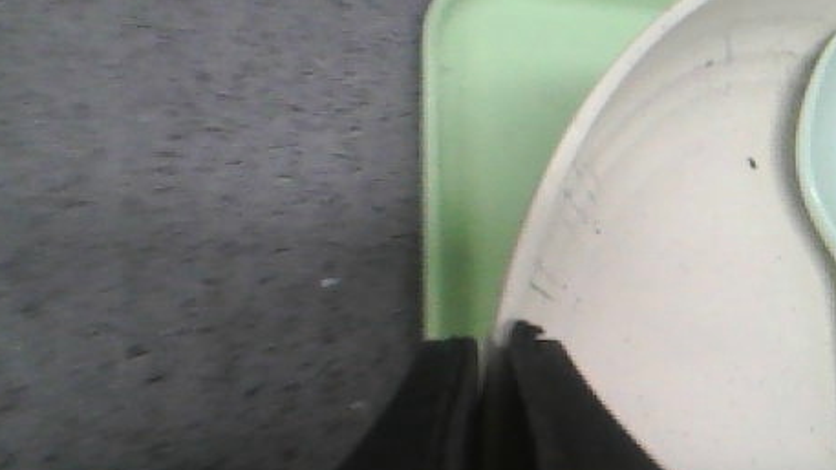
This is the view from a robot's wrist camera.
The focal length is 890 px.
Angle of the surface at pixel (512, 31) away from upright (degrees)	86
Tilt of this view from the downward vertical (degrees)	25
